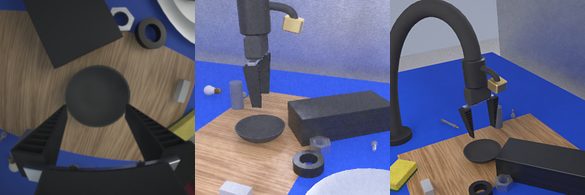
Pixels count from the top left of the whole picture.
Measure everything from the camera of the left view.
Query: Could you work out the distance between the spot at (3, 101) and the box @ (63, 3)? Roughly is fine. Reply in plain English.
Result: distance from the spot at (3, 101) to the box @ (63, 3) is roughly 0.22 m
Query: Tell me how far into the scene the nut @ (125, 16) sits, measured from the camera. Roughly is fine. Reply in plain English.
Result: As far as I can tell, the nut @ (125, 16) is 0.18 m from the camera.
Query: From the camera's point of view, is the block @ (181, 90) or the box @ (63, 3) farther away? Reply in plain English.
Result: Of the box @ (63, 3) and the block @ (181, 90), the one farther from the camera is the block.
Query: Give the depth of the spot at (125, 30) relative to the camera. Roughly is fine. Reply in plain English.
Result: In camera coordinates, the spot at (125, 30) has a depth of 0.18 m.
